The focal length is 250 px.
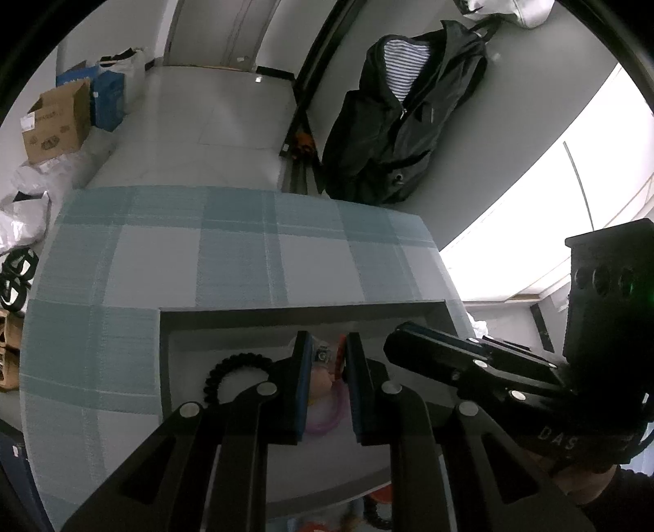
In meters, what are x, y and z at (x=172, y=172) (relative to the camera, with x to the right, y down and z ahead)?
(-0.557, -0.384, 0.727)

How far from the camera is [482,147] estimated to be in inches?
13.18

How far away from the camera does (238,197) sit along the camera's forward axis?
227 millimetres

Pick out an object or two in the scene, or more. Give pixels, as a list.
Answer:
- black beaded bracelet [233, 368]
- small red-and-silver trinket [341, 359]

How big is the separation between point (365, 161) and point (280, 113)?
119.0cm

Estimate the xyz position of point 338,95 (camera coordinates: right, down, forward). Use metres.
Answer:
(0.047, -0.720, 0.797)

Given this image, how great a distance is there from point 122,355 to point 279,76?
2.40 metres

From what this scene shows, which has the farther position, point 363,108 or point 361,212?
point 363,108

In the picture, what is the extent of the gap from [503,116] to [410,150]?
193 millimetres

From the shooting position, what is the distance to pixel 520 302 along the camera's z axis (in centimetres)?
112.8

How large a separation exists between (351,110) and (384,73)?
0.14m

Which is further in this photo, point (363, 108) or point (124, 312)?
point (363, 108)

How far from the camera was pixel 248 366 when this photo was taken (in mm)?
147

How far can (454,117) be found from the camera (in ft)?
1.24

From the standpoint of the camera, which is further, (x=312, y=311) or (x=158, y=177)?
(x=158, y=177)

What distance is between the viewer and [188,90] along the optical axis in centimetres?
108.1

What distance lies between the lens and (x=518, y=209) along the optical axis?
13.67 inches

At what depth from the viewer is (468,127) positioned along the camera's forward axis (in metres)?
0.35
